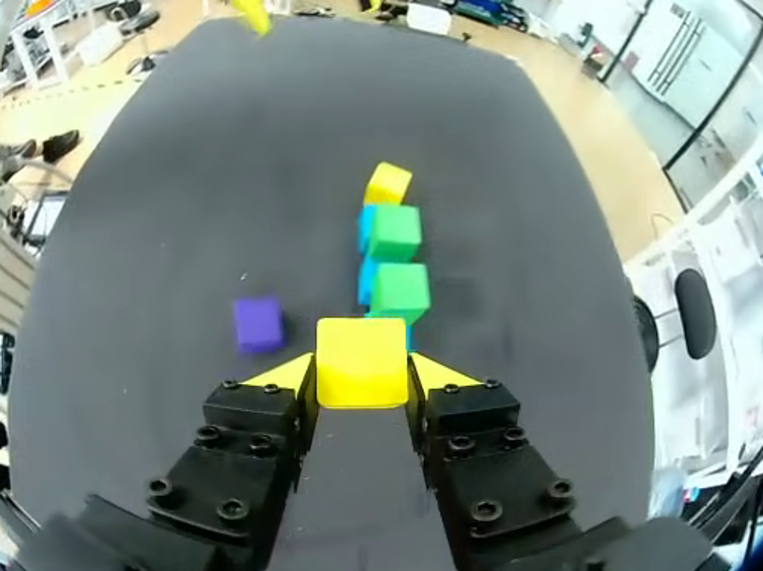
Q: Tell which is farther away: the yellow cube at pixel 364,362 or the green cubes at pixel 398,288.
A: green cubes
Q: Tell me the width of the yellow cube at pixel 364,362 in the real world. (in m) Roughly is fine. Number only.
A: 0.03
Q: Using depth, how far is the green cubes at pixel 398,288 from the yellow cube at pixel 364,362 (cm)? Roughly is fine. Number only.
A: 10
